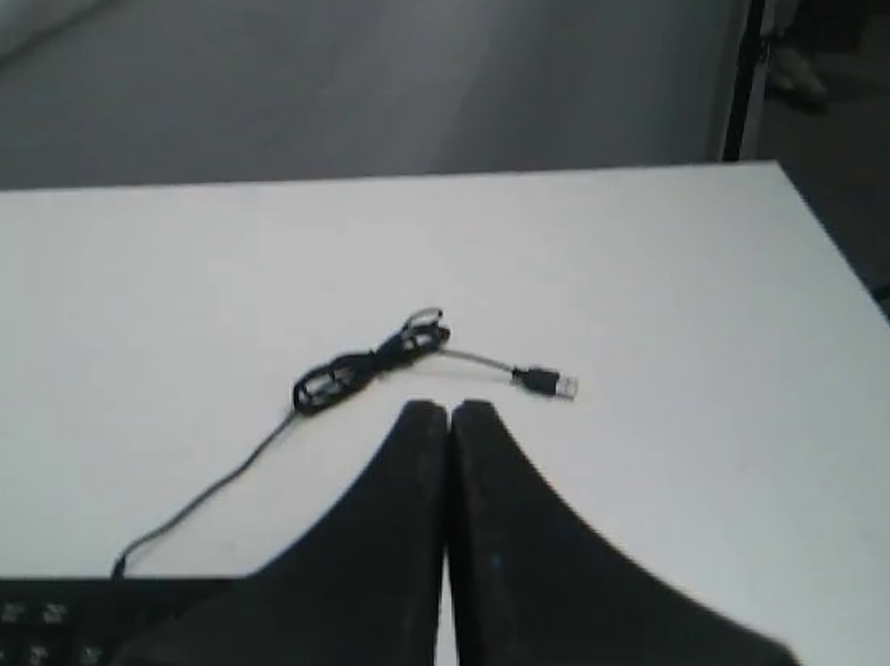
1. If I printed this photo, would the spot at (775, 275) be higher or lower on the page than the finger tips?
Higher.
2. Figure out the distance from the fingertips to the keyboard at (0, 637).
Approximately 30.6 centimeters.
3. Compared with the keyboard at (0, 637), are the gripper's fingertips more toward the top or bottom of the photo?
Top.
